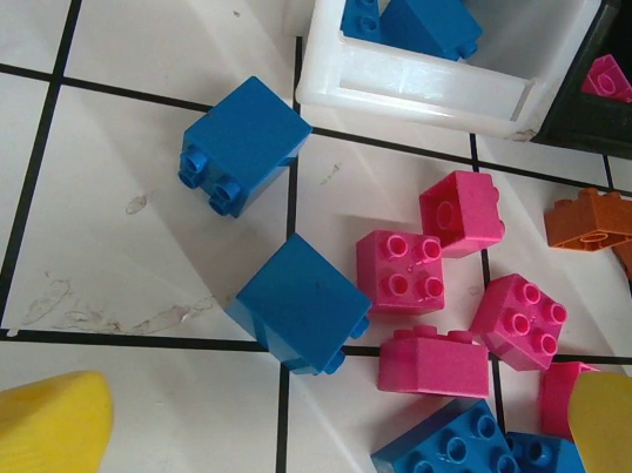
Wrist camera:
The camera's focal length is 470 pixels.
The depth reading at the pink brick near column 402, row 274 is 189 millimeters.
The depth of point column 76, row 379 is 87 millimeters.
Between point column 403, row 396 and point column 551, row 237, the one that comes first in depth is point column 403, row 396.
